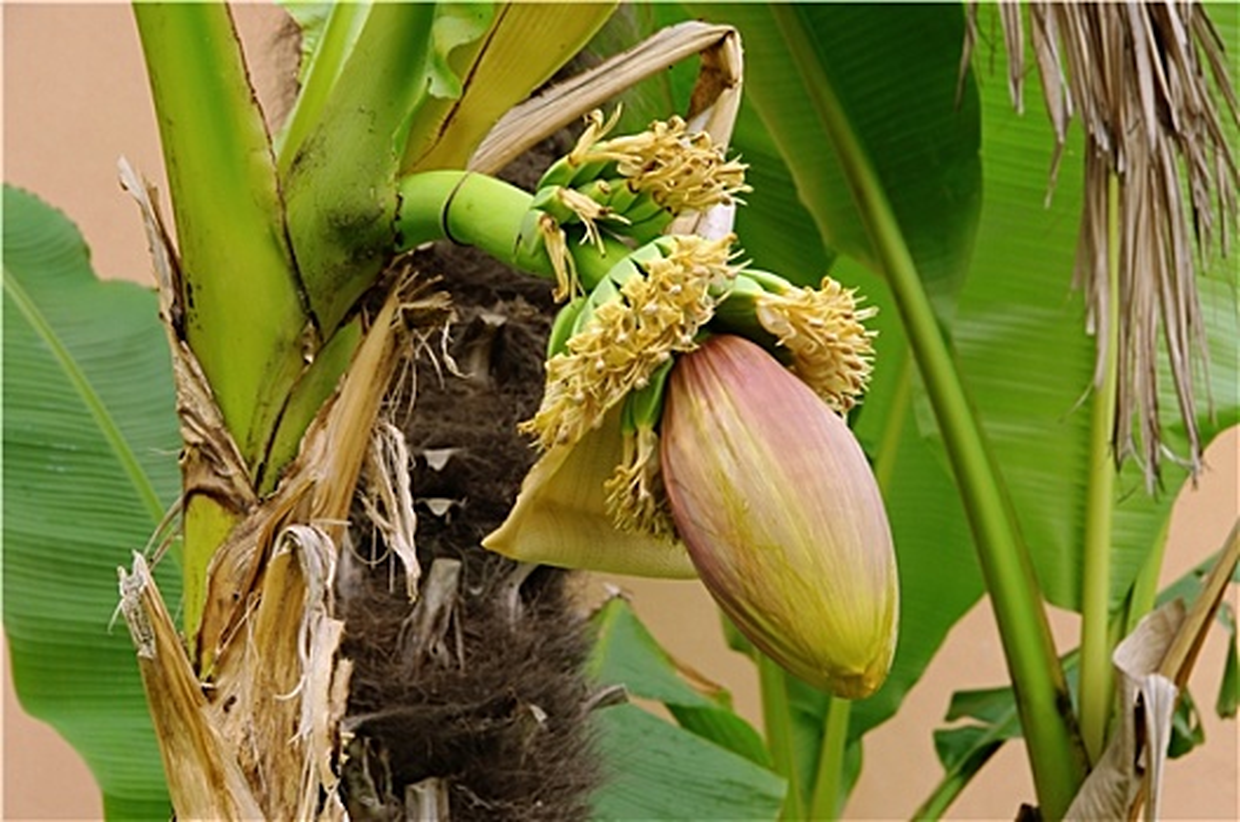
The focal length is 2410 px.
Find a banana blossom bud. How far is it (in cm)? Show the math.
Pixel: (783, 515)
Edge pixels: (703, 346), (867, 694)
Size in pixels = √((867 - 703)² + (694 - 346)²) = 385 px
True size ≈ 23.7 cm
Depth = focal length · true size / size in pixels = 2410 · 23.7 / 385 = 148.4 cm
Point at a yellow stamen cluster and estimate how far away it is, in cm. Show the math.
Pixel: (630, 337)
Edge pixels: (538, 440), (726, 238)
Size in pixels = √((726 - 538)² + (440 - 238)²) = 276 px
True size ≈ 17.4 cm
Depth = focal length · true size / size in pixels = 2410 · 17.4 / 276 = 151.9 cm
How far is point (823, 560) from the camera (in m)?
1.476
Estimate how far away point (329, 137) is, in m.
1.758
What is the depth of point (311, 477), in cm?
177.3
